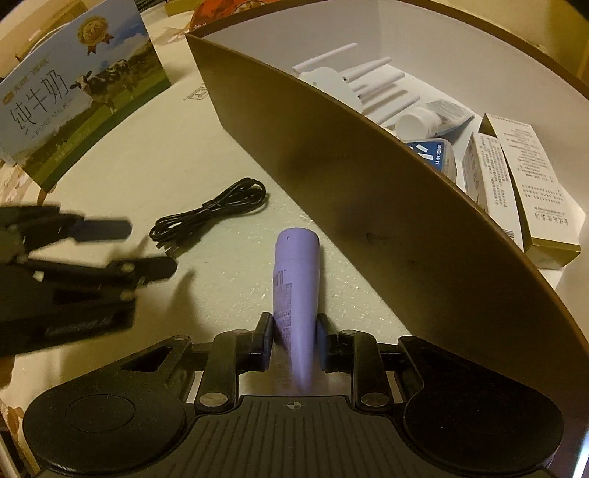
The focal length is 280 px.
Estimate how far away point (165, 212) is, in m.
0.233
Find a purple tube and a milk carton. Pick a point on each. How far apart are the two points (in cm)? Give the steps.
Purple tube: at (296, 279), depth: about 13.7 cm
Milk carton: at (81, 106), depth: about 26.9 cm
Difference in the image plane: about 38.8 cm
Depth difference = 26.9 - 13.7 = 13.2 cm
Straight-line distance = sqrt(difference in the image plane^2 + depth difference^2) = sqrt(38.8^2 + 13.2^2) = 41.0 cm
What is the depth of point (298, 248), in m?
0.146
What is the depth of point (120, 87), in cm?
29.8
